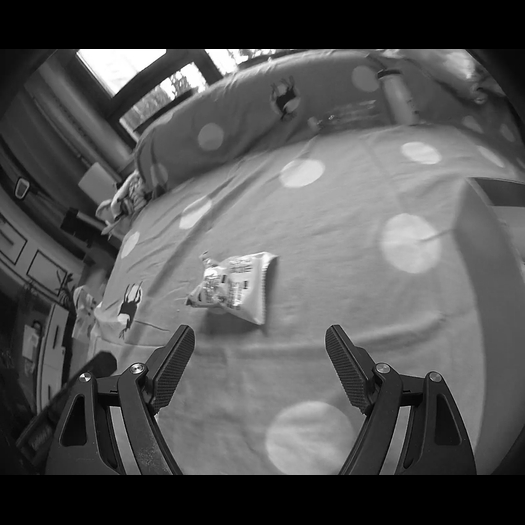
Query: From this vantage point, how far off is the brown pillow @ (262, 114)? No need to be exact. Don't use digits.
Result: Thirty-five centimetres
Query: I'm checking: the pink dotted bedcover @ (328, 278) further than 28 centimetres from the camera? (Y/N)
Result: N
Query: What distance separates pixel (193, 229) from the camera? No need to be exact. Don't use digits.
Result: Thirty centimetres
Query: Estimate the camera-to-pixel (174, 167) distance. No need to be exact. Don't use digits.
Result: Forty-six centimetres
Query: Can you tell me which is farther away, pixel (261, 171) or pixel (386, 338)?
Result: Pixel (261, 171)
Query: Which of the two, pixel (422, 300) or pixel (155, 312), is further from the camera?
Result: Pixel (155, 312)
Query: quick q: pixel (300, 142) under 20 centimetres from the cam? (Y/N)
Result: N
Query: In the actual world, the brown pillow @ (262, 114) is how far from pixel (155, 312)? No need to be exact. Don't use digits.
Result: Forty-five centimetres
